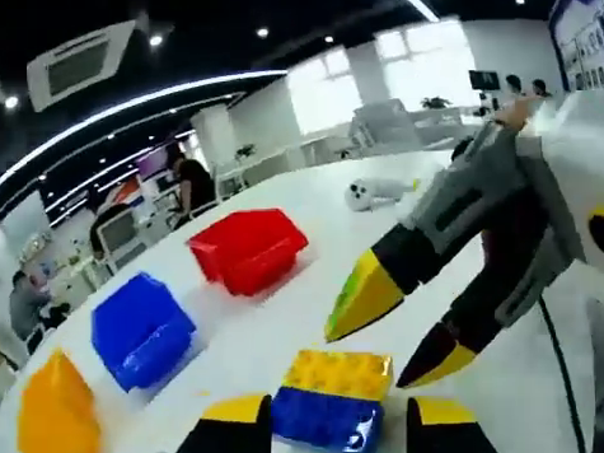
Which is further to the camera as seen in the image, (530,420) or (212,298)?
(212,298)

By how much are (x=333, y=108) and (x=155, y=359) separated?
531.3cm

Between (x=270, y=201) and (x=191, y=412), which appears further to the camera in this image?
(x=270, y=201)

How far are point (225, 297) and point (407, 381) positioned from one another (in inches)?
11.45

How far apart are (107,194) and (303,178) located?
6.120 m

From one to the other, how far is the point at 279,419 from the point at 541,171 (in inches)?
6.97

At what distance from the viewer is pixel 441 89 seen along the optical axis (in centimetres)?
366.4

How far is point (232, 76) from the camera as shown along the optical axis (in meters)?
4.253

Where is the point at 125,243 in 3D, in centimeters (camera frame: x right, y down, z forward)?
(-171.1, 7.9, 218.4)

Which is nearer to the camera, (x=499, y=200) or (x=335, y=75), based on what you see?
(x=499, y=200)

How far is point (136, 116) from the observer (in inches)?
153.26

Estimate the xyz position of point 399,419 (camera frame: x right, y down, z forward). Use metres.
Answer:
(0.060, 0.118, 0.127)

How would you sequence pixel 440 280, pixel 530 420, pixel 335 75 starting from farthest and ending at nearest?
pixel 335 75, pixel 440 280, pixel 530 420

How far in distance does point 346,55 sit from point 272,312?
17.467 feet

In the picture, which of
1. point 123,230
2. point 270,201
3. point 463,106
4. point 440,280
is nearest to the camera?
point 440,280

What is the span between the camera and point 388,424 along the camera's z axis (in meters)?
0.127

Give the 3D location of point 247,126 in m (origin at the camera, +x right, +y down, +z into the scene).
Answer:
(-1.338, -2.437, 6.091)

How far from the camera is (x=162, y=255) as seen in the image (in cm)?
75.0

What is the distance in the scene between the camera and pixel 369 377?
12.7 centimetres

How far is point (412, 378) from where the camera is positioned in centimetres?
11.7

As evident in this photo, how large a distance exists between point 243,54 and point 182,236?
4191 mm

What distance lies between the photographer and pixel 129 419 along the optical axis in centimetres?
18.6

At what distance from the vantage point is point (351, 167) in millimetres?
946
